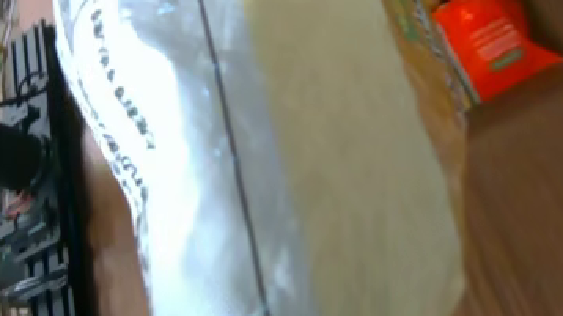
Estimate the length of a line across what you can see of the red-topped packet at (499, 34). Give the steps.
True size ≈ 5.8 cm
Edges: (459, 61), (525, 18)
Size in the image = √((525 - 459)² + (61 - 18)²) = 79 px
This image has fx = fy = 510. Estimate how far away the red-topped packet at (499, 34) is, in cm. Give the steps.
Distance = focal length · true size / size in the image = 510 · 5.8 / 79 = 37.4 cm
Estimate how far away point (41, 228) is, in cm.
50.1
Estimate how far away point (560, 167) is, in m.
0.348
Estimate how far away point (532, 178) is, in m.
0.354
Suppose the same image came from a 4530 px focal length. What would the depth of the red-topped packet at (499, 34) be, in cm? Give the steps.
Distance = focal length · true size / size in the image = 4530 · 5.8 / 79 = 332.6 cm
